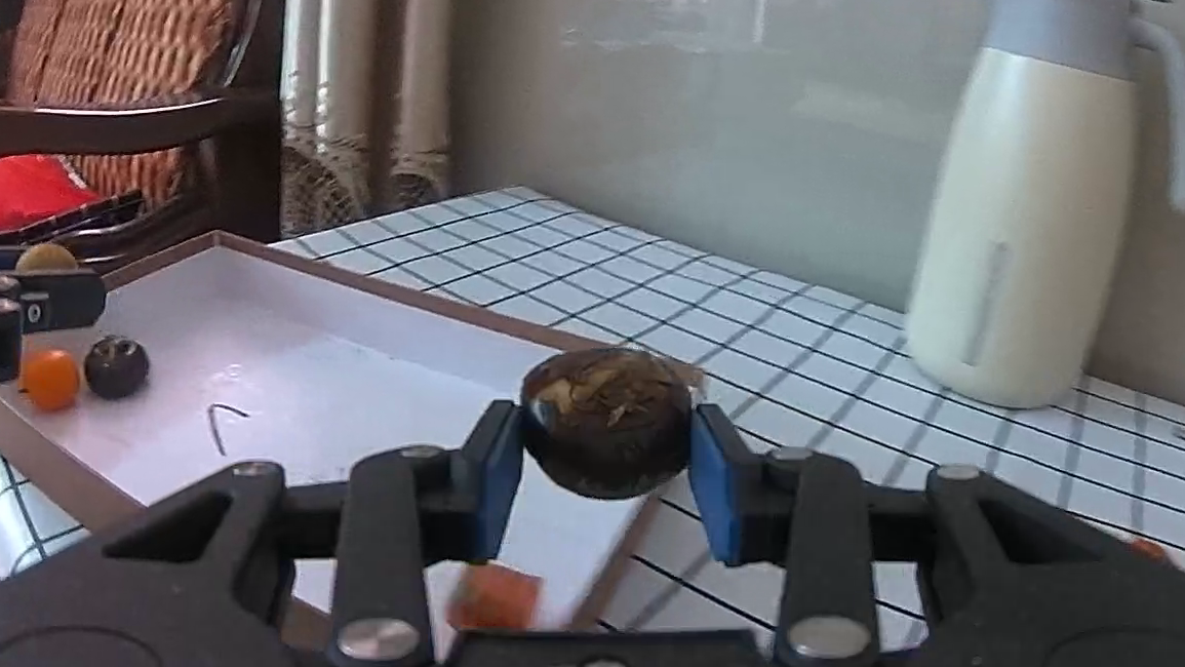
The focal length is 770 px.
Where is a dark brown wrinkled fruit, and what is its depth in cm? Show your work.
Pixel: (604, 415)
Edges: (606, 348), (606, 498)
Apparent size = 498 − 348 = 150 px
Real size ≈ 2.8 cm
Distance = focal length × real size ÷ apparent size = 770 × 2.8 ÷ 150 = 14.4 cm
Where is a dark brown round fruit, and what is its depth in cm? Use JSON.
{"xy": [114, 368], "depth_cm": 34.0}
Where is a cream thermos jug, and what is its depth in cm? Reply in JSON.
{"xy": [1032, 197], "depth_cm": 39.9}
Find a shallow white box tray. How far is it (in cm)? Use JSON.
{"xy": [303, 364], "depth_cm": 40.8}
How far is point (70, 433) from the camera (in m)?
0.307
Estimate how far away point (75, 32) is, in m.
1.250
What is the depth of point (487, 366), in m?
0.406
